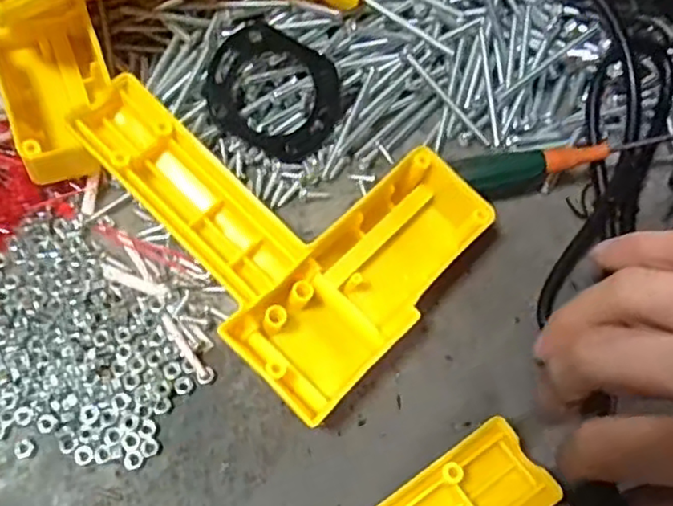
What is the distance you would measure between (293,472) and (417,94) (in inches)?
7.19

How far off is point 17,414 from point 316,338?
114 mm

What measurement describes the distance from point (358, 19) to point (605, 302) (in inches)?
7.07

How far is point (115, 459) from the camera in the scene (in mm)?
221

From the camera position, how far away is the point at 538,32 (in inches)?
12.40

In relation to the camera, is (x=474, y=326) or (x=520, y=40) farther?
(x=520, y=40)

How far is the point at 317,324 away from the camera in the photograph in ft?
0.812

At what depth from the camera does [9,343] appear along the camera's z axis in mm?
234

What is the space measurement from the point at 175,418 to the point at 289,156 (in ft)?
0.418

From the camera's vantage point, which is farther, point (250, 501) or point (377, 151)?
point (377, 151)

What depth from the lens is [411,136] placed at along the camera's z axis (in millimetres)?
309

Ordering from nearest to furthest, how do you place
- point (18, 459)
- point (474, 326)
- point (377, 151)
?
point (18, 459)
point (474, 326)
point (377, 151)

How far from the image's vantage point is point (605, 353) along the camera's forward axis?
197mm

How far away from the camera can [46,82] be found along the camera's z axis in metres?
0.278

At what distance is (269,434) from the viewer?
0.762 feet

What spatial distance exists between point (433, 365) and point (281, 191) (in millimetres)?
100

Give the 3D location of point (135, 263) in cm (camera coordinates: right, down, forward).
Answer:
(-8.3, 0.5, 25.9)

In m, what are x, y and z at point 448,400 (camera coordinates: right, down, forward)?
(0.044, 0.058, 0.246)

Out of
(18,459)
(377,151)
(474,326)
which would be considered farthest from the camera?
(377,151)

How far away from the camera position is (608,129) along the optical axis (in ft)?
1.024

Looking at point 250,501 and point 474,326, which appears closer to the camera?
point 250,501

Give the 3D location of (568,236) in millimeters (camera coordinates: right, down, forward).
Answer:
(99, -6, 283)

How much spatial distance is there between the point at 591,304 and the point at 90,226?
19.7cm
